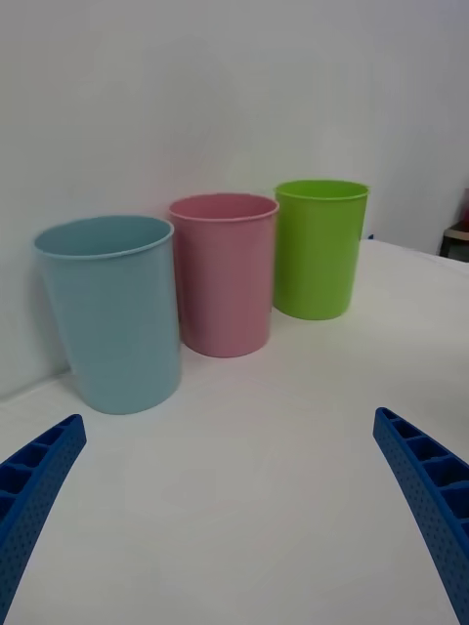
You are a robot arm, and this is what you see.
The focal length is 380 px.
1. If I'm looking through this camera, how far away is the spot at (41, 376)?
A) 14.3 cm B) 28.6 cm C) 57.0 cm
C) 57.0 cm
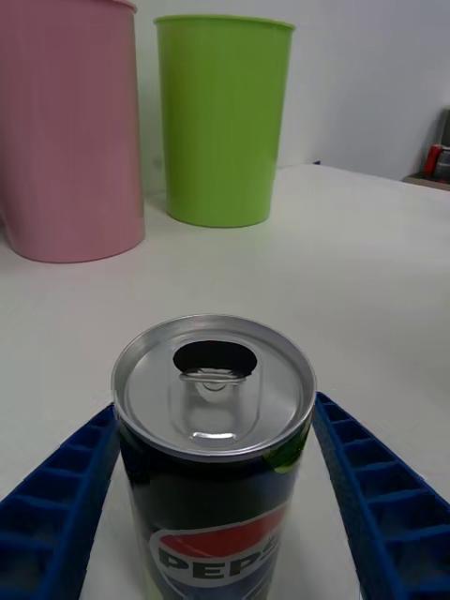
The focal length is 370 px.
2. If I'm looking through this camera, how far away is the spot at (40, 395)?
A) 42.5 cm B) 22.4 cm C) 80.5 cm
B) 22.4 cm
